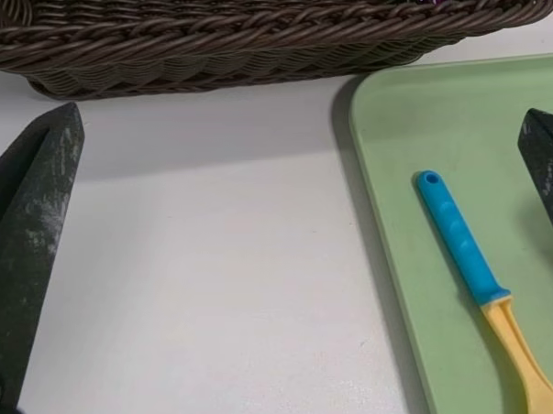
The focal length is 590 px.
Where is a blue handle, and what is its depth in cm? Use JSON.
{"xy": [488, 292], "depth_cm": 29.7}
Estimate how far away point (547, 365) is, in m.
0.296
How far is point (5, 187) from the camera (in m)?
0.094
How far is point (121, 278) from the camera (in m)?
0.293
